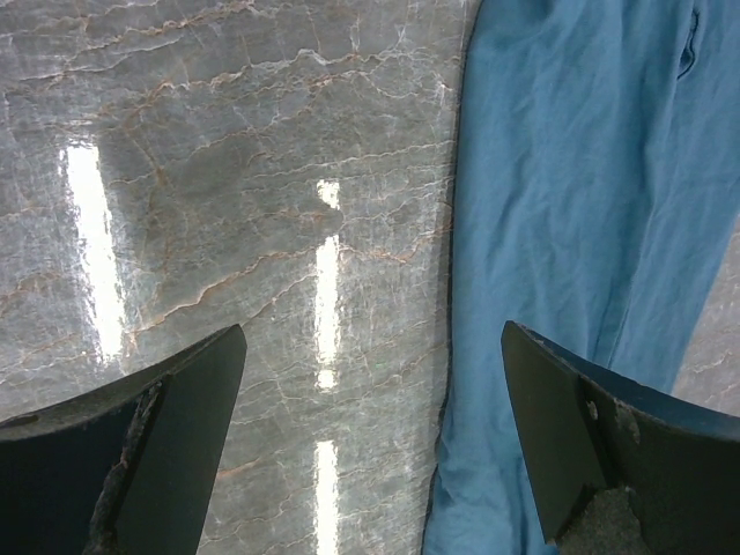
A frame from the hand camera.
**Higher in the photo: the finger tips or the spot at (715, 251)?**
The spot at (715, 251) is higher in the photo.

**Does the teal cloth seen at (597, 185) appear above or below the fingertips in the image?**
In the image, the teal cloth seen at (597, 185) is above the fingertips.

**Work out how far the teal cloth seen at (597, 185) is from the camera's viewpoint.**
That's 0.258m.

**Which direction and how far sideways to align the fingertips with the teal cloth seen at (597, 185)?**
Around 0.128m to the right.

